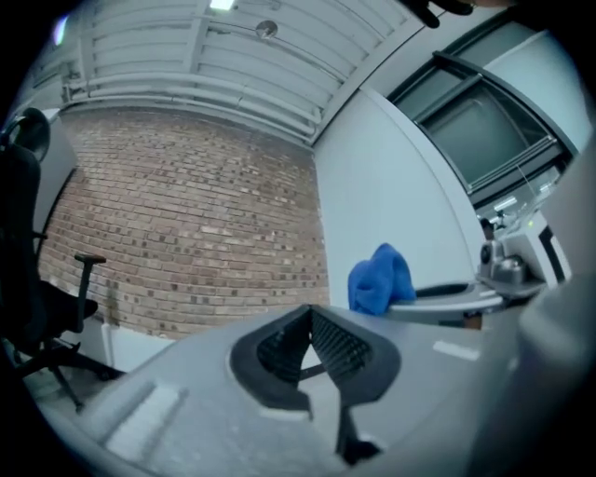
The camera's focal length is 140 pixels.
(1) Is the surface at (x=259, y=141) located more distant from the camera compared to the surface at (x=253, y=293)?
Solution: Yep.
(2) Is the surface at (x=320, y=193) farther from the camera than the surface at (x=297, y=290), or is it the other way around?
Solution: surface at (x=320, y=193)
(3) Length of the straight line joining the surface at (x=253, y=293) and the surface at (x=297, y=290)? [cm] Leave out the unit.
Solution: 32.6
